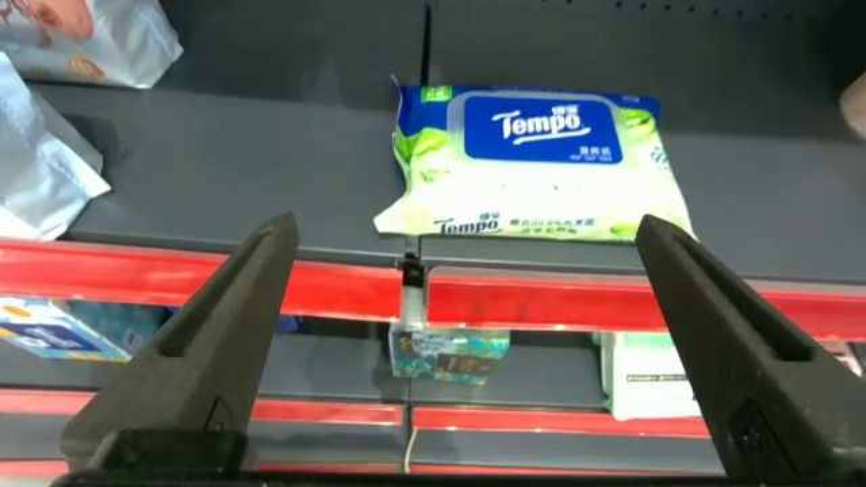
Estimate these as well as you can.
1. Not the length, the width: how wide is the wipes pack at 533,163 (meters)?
~0.102 meters
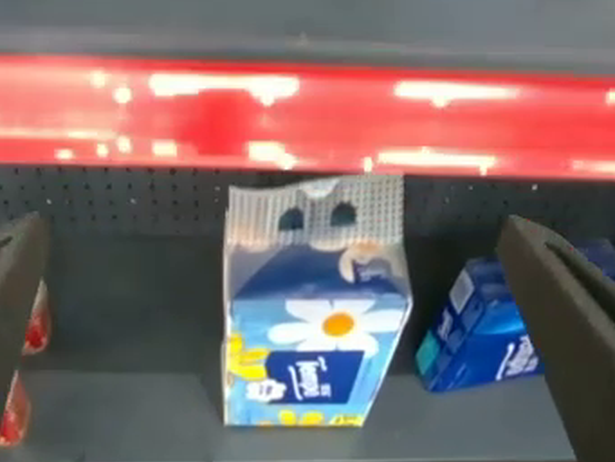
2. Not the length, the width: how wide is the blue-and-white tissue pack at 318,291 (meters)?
~0.137 meters
